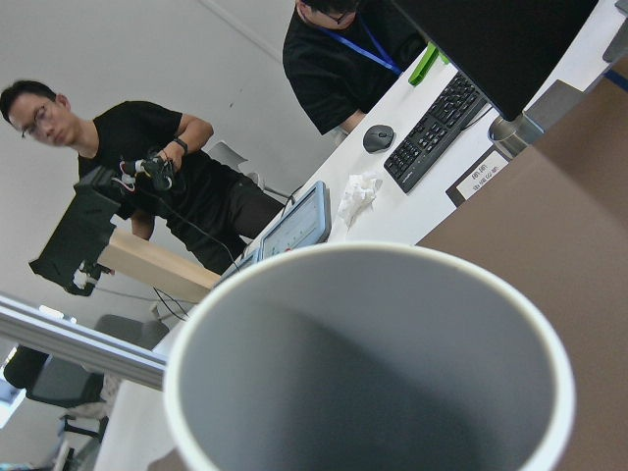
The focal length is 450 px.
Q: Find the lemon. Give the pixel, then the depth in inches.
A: not in frame
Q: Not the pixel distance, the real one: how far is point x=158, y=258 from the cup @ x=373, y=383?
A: 57 in
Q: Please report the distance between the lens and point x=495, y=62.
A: 22 in
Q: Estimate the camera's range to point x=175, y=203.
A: 70 in
